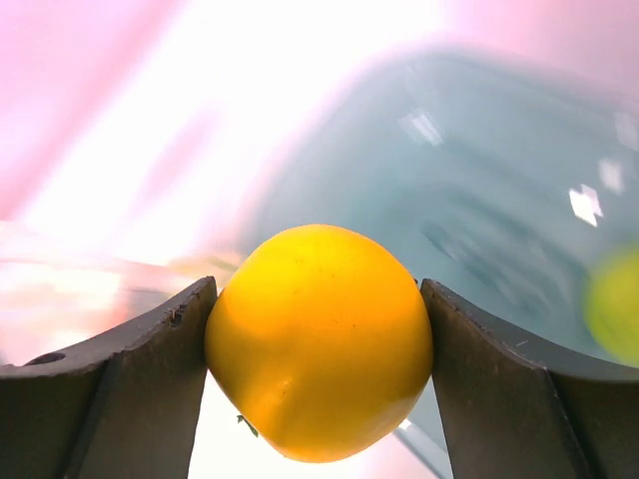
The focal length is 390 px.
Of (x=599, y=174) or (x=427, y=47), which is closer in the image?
(x=599, y=174)

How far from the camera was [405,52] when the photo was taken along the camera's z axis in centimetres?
43.2

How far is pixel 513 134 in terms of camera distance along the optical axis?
1.160 ft

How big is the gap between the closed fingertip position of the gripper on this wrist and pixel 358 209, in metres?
0.26

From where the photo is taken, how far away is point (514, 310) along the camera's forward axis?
0.31m

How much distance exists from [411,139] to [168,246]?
0.32 meters

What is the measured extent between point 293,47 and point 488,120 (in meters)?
0.28

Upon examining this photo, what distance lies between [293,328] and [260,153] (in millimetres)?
392

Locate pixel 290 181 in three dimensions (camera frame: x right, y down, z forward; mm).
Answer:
(-39, -70, 448)

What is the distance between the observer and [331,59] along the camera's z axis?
18.74 inches

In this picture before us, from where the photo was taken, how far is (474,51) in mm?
391

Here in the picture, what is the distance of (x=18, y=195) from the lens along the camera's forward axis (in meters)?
0.66

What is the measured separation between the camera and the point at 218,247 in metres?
0.46

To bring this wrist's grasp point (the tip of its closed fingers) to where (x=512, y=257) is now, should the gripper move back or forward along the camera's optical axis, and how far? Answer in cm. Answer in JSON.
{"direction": "forward", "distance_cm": 17.5}

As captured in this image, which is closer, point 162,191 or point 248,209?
point 248,209

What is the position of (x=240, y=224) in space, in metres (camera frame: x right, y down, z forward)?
(-0.098, -0.021, 0.458)

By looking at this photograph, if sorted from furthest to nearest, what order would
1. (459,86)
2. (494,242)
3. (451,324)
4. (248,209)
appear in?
(248,209), (459,86), (494,242), (451,324)

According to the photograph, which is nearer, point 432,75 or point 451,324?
point 451,324

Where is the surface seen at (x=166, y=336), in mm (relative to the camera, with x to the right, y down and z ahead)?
(-43, 26, 106)

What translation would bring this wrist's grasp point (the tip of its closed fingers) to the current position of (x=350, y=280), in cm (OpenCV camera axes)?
(1.0, -0.4, -2.4)

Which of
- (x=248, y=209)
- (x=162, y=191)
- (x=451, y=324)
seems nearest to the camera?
(x=451, y=324)

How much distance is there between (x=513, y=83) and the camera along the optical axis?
1.206 ft

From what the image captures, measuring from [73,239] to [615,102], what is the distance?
0.68 m

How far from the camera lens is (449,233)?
353mm

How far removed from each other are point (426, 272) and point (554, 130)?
0.17 m

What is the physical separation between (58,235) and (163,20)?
0.39 m

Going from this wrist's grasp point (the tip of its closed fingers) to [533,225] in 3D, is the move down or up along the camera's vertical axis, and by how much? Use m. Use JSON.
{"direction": "up", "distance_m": 0.031}
